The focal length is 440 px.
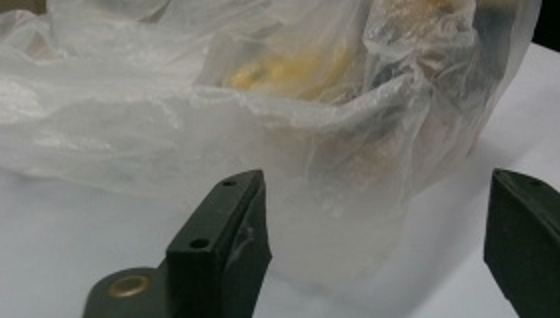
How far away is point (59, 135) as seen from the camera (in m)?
0.20

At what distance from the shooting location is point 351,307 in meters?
0.20

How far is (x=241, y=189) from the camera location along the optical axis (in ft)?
0.28

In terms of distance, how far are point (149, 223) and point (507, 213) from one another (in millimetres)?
199

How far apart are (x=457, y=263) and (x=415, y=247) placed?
0.03m

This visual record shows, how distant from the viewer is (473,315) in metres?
0.20

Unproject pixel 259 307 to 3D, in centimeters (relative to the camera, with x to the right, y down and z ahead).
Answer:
(-0.9, 6.9, 20.2)

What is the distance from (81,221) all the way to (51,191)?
0.03 m

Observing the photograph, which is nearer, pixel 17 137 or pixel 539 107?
pixel 17 137

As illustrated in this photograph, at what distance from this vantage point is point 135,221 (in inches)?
9.63

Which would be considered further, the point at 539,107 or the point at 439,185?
the point at 539,107

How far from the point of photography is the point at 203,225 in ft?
0.25

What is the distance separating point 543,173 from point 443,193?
0.10m

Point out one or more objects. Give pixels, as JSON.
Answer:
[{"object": "bag", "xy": [253, 63]}]

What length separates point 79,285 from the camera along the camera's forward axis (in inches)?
8.18

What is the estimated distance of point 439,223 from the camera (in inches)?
10.13

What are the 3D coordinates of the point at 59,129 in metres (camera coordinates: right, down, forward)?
(-0.092, -0.012, 0.196)

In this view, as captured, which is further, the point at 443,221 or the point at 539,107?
the point at 539,107
